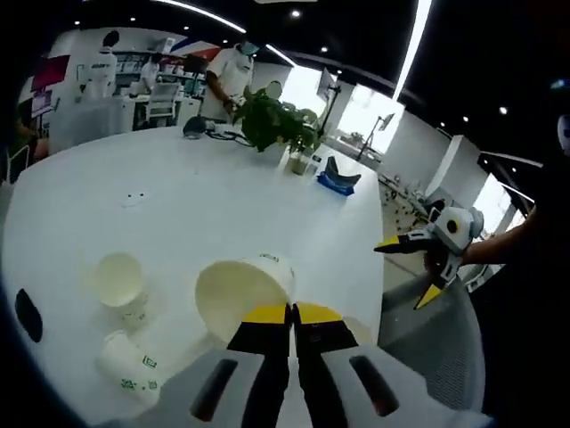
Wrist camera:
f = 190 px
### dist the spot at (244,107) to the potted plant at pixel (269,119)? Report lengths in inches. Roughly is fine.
approximately 6 inches

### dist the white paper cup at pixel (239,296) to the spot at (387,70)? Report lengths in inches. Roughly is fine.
approximately 208 inches

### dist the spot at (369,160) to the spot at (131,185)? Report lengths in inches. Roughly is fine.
approximately 132 inches

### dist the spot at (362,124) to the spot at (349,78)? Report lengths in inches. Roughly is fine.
approximately 61 inches

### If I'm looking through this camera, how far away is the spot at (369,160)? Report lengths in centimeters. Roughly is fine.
approximately 305 centimeters

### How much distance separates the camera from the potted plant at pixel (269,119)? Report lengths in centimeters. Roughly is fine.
approximately 63 centimeters

